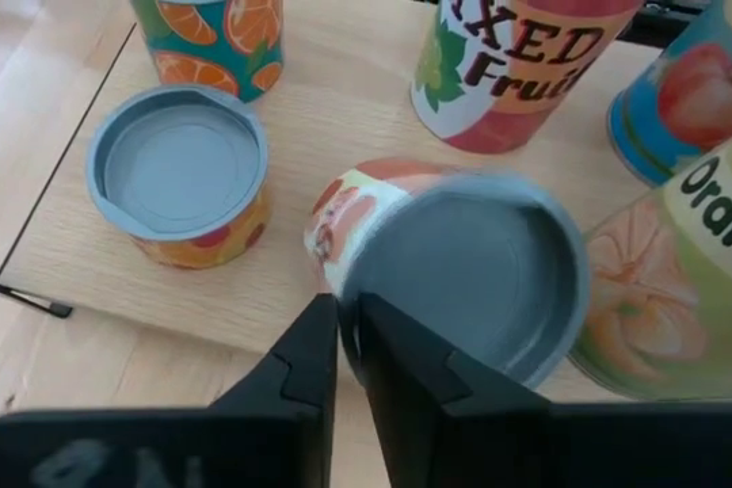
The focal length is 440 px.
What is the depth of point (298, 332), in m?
0.08
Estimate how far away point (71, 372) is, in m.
0.20
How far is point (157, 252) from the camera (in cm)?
15.7
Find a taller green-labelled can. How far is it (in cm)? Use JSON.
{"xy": [212, 38], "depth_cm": 16.6}
